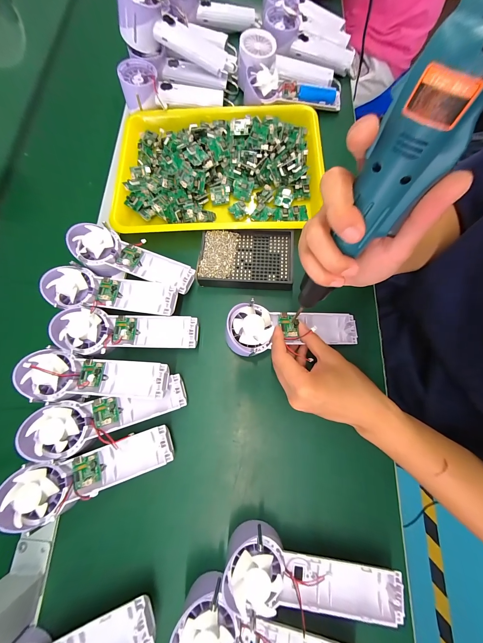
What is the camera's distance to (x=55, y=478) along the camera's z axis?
267 mm

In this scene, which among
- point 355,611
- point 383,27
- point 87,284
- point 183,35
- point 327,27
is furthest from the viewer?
point 383,27

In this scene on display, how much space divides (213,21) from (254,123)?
308 mm

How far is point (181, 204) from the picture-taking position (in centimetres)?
37.7

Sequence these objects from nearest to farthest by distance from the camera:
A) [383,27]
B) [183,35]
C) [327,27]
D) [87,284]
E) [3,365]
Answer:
1. [87,284]
2. [183,35]
3. [327,27]
4. [383,27]
5. [3,365]

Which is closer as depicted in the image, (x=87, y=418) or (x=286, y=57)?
(x=87, y=418)

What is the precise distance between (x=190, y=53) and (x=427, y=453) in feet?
2.187

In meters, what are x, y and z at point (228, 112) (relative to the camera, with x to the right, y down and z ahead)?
(-0.023, -0.365, 0.414)

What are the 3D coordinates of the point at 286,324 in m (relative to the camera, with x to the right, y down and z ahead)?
(0.059, 0.004, 0.311)

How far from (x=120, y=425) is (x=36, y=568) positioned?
0.180 m

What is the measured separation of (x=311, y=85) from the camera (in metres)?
0.425

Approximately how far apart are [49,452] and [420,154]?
1.372ft

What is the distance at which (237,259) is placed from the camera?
355mm

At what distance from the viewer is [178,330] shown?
0.322m

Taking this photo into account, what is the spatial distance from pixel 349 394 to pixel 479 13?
248 mm

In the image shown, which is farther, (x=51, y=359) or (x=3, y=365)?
(x=3, y=365)

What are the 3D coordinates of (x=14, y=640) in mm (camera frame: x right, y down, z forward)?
(-229, 323, 240)

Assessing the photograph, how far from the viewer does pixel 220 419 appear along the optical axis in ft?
1.006

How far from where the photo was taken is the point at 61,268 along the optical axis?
12.52 inches

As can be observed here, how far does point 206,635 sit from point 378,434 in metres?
0.245

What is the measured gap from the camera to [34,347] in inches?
37.79

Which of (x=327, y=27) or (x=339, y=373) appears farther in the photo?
(x=327, y=27)

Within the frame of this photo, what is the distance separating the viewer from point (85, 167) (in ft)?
2.800
